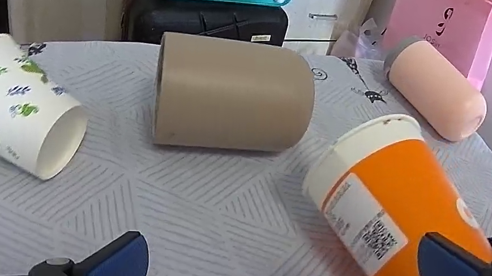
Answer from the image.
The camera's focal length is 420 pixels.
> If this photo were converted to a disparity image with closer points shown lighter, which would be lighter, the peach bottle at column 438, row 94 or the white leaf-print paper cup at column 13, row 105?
the white leaf-print paper cup
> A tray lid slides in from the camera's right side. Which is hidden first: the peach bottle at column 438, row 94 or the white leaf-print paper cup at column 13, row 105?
the peach bottle
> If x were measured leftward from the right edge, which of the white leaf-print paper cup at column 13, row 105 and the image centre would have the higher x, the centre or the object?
the object
